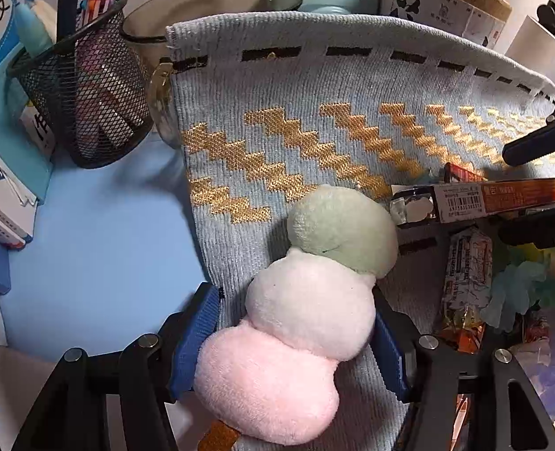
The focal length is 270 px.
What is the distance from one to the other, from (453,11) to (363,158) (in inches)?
9.23

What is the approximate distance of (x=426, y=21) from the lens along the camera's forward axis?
0.602 feet

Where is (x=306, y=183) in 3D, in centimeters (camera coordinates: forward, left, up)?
(12.7, -1.4, 2.0)

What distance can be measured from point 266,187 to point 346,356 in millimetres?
79

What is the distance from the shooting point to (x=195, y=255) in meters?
0.115

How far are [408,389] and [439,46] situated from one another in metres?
0.161

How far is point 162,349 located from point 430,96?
0.183 meters

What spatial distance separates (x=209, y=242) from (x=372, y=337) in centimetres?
7.7

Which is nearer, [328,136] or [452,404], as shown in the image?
[452,404]

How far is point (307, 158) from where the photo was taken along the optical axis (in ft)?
0.416

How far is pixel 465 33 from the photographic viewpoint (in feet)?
0.636

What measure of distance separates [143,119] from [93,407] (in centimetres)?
16.0

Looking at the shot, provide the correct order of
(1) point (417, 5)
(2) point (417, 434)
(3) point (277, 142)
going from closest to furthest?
1. (2) point (417, 434)
2. (3) point (277, 142)
3. (1) point (417, 5)

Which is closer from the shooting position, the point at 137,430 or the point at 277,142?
the point at 137,430

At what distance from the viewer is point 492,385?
0.158 feet

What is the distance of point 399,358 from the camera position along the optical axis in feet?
0.228

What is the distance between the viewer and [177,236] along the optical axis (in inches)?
4.63

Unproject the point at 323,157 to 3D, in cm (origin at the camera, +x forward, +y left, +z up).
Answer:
(12.8, -2.2, 3.3)

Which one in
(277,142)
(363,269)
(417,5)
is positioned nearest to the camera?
(363,269)

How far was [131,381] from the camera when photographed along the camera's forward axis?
0.193ft

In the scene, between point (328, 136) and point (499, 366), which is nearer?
point (499, 366)

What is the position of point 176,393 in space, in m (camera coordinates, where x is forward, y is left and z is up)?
(0.063, 0.029, -0.048)

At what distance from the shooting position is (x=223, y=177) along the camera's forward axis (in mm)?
121
